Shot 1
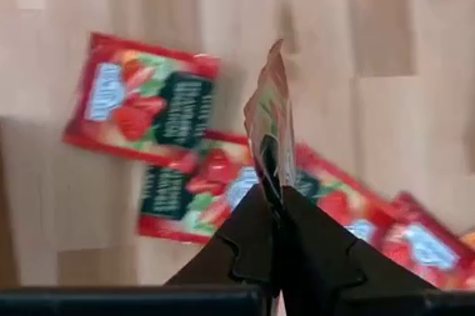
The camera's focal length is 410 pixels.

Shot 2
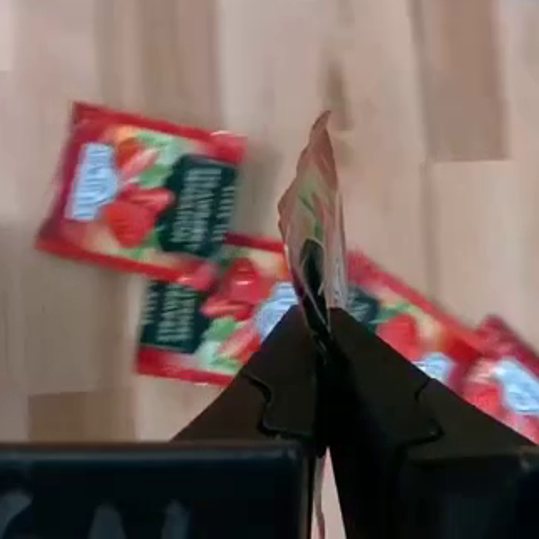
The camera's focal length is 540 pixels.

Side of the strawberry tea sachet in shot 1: left.
